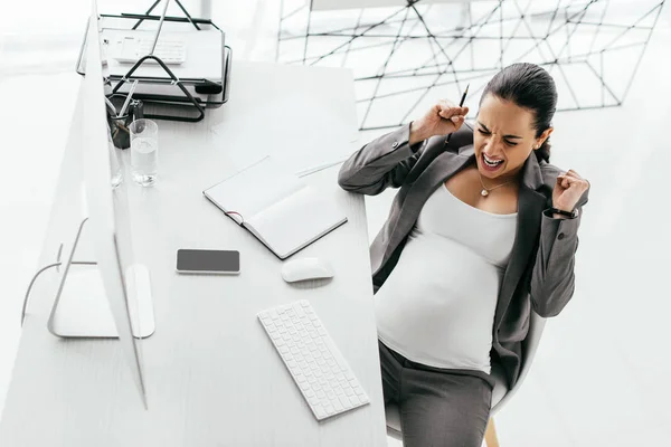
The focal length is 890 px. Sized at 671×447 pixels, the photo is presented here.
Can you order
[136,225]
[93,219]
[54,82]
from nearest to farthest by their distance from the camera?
[93,219] → [136,225] → [54,82]

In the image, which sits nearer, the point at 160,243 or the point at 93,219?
the point at 93,219

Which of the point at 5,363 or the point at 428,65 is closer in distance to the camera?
the point at 5,363

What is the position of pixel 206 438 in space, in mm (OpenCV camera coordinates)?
(-226, 377, 1553)

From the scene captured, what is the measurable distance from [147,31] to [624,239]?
1809mm

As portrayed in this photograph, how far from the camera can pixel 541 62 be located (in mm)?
3643

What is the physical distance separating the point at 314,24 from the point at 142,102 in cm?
162

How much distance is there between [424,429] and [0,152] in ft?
6.11

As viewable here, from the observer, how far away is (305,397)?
1.64 metres

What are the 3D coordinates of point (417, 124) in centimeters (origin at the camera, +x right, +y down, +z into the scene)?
(18, -22, 197)

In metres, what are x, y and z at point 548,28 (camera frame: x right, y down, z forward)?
(0.91, -0.84, 3.80)

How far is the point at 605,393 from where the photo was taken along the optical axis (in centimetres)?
264

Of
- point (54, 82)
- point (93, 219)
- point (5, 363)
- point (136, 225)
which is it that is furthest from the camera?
point (54, 82)

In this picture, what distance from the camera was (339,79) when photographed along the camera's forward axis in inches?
92.7

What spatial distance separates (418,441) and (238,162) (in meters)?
0.75

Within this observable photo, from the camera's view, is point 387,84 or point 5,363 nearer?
point 5,363

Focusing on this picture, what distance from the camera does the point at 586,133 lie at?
3.45 m

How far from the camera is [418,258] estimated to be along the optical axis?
2.01 metres

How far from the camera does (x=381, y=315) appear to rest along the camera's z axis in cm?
201

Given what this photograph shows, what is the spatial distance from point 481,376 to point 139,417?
31.1 inches

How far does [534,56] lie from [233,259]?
2.22 meters

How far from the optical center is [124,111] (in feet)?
6.64

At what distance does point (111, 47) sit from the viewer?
2.16 meters
